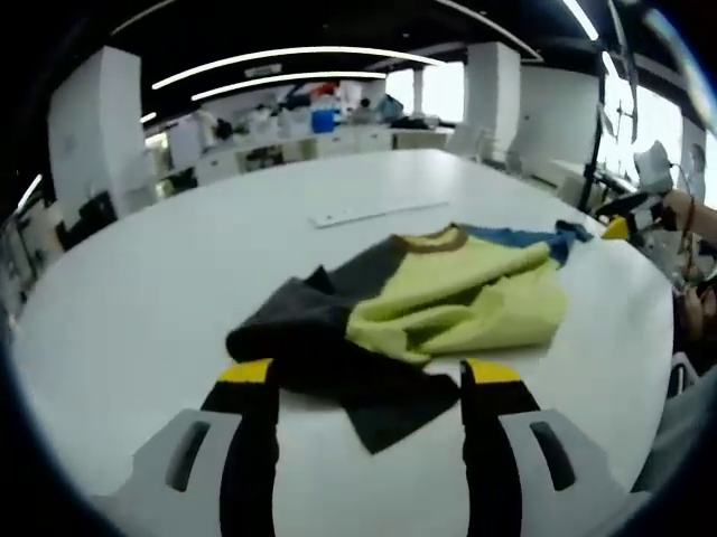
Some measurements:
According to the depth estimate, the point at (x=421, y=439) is fourteen centimetres from the camera.
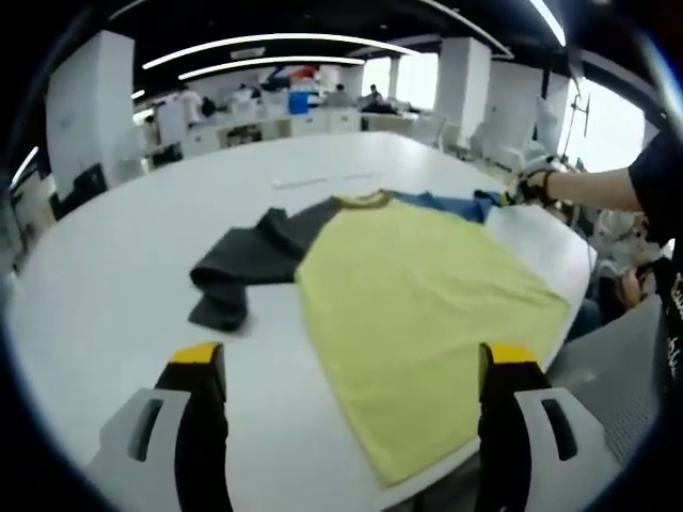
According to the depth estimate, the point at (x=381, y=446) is thirteen centimetres from the camera.
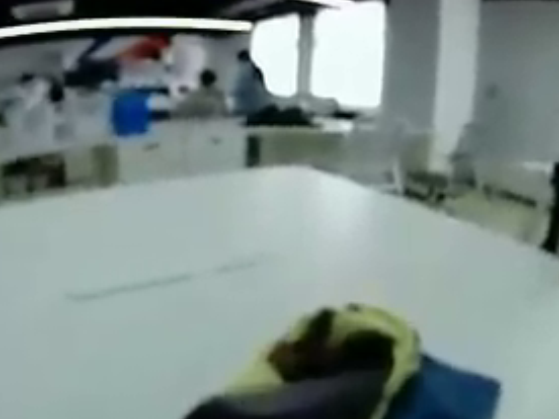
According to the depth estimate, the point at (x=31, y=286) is fifty centimetres from the camera.
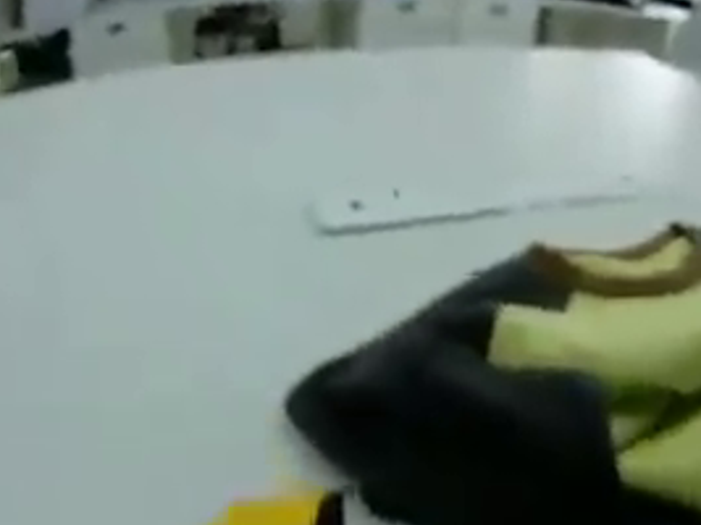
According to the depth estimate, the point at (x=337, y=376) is twenty-three centimetres from the camera.
